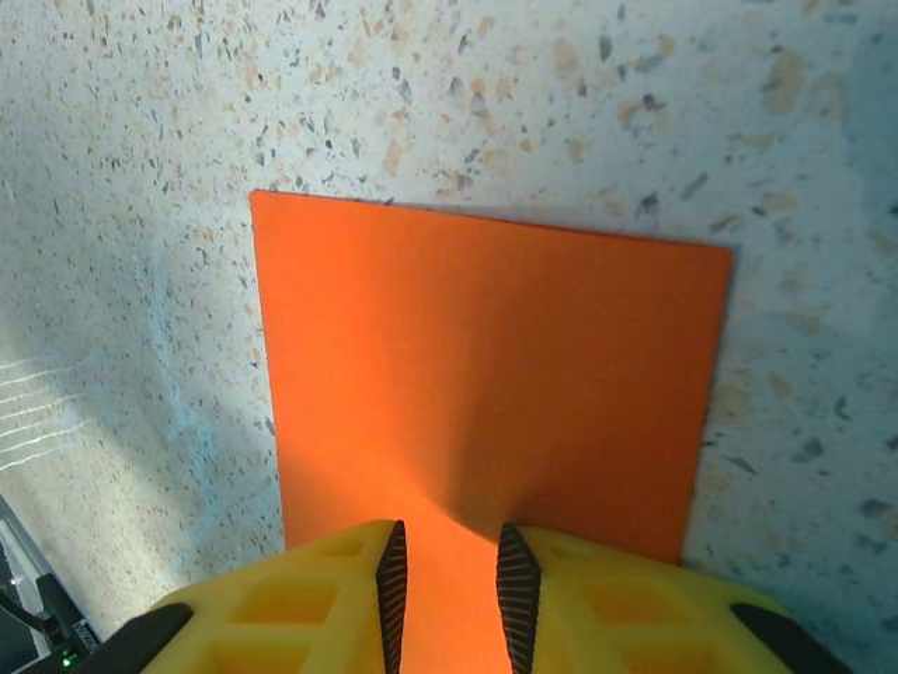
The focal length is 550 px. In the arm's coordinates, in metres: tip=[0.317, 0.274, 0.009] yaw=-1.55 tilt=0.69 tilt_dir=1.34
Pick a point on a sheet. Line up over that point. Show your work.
Sheet: pixel (491, 365)
Going straight down, the gripper lands at: (477, 531)
Error right in the image ≈ 0.003 m
Error up in the image ≈ 0.032 m
Image right, in the arm's axes = (cos(yaw), sin(yaw)) = (cos(-1.55), sin(-1.55)) = (0.021, -1.000)
Image up, in the arm's axes = (-sin(yaw), cos(yaw)) = (1.000, 0.021)
Move = error right × image right + error up × image up = 0.003 × (0.021, -1.000) + 0.032 × (1.000, 0.021) = (0.032, -0.002) m
New position = tip + move = (0.317, 0.274) + (0.032, -0.002) = (0.349, 0.272) m
Length of the move = √(0.032² + (-0.002)²) = 0.032 m
Already lined up (within 0.02 m)? 0.032 ≥ 0.02, so no
